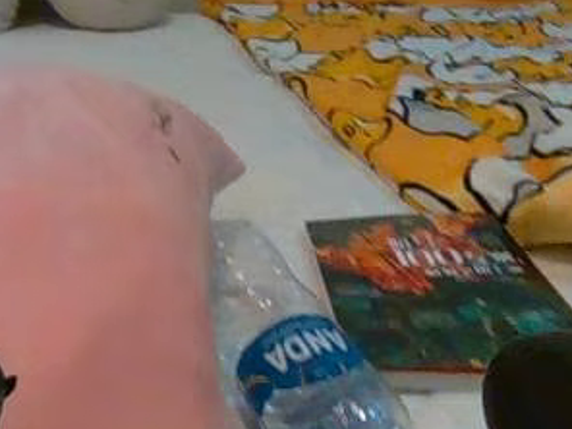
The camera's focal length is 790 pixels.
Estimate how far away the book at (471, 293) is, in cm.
47.7
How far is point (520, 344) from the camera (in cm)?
9.8
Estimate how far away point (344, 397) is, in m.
0.359
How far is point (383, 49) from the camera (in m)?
1.021
